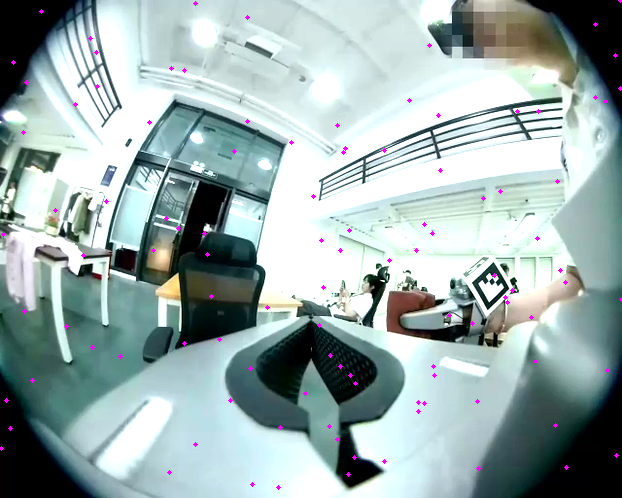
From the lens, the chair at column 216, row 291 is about 0.72 meters away.
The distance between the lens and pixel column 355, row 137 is 3.55 meters.
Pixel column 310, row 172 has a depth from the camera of 4.09 meters.
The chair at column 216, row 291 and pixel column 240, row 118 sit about 4.50 meters from each other.
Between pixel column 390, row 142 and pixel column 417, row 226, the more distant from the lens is pixel column 417, row 226.
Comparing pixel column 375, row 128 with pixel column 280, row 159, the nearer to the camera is pixel column 375, row 128.
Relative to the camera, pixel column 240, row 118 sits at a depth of 2.95 meters.
